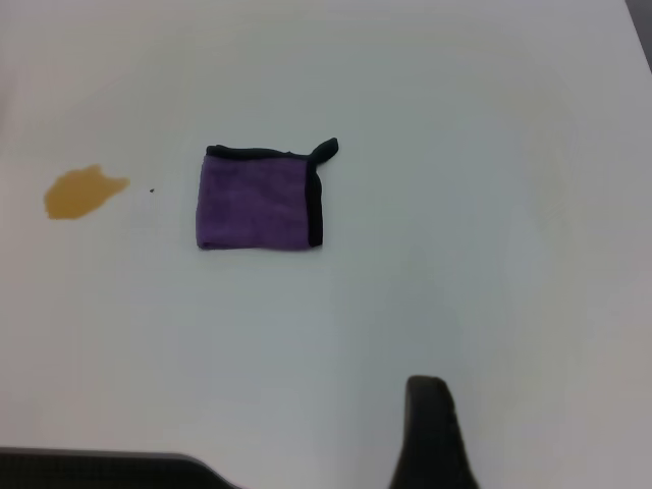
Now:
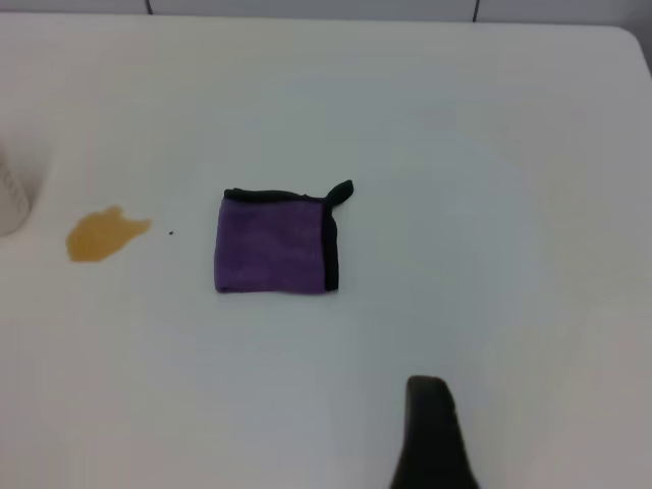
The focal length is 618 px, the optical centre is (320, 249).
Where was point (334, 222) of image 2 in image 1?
[319, 179]
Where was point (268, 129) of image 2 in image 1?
[251, 89]
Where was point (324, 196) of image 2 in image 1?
[308, 153]
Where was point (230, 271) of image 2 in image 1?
[213, 228]
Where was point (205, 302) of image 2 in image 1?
[187, 258]
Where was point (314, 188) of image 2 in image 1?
[297, 147]
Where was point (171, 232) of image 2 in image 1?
[152, 190]
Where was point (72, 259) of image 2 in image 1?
[50, 216]
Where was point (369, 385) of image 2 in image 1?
[353, 338]
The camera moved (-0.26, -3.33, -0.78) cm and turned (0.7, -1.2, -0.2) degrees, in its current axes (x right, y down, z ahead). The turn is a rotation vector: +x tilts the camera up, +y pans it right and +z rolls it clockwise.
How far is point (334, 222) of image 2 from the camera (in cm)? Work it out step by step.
In image 1: (319, 179)
Lens distortion: small
Corrected for the turn = (319, 179) rotated by (-0.7, 1.2, 0.2) degrees = (332, 187)
Disparity in y = 187 − 222 = -35 px
Pixels from centre = 187 − 249 = -62 px
Depth = (focal length × move down − pixels from centre × move ahead) ÷ disparity = (618 × (-3.33) − (-62) × (-0.78)) ÷ (-35) = (-2057.94 − 48.36) ÷ (-35) = -2106.3 ÷ (-35) = 60.2 cm
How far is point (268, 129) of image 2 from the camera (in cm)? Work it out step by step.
In image 1: (251, 89)
Lens distortion: small
Corrected for the turn = (251, 89) rotated by (-0.7, 1.2, 0.2) degrees = (265, 97)
Disparity in y = 97 − 129 = -32 px
Pixels from centre = 97 − 249 = -152 px
Depth = (focal length × move down − pixels from centre × move ahead) ÷ disparity = (618 × (-3.33) − (-152) × (-0.78)) ÷ (-32) = (-2057.94 − 118.56) ÷ (-32) = -2176.5 ÷ (-32) = 68.0 cm
